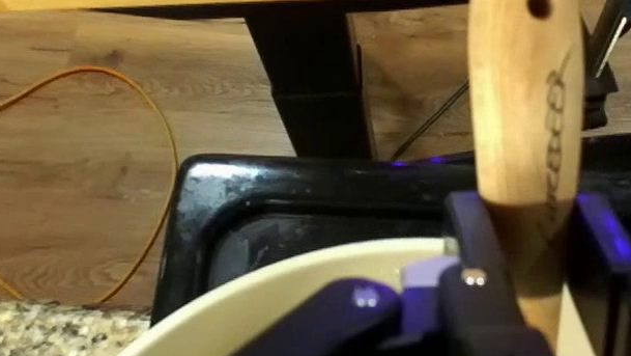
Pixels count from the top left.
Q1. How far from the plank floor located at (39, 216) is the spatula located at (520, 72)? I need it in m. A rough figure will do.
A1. 1.4 m

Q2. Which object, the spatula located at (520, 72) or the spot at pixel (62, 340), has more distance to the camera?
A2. the spot at pixel (62, 340)

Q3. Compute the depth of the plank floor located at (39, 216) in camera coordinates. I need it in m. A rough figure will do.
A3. 1.4 m

